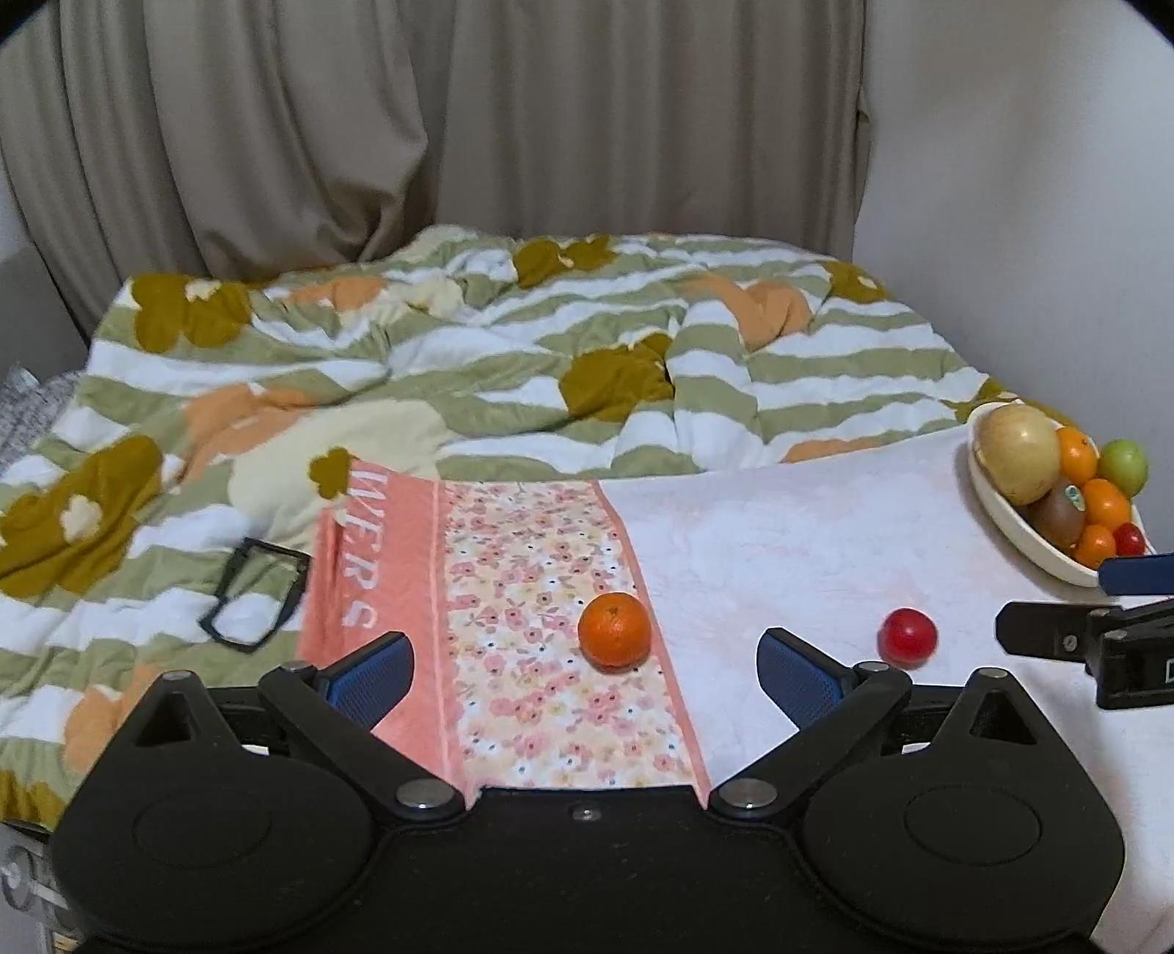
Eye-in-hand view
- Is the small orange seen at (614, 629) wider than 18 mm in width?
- yes
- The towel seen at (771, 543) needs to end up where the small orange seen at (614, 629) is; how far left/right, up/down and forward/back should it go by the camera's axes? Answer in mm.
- 99 mm left, 36 mm down, 66 mm back
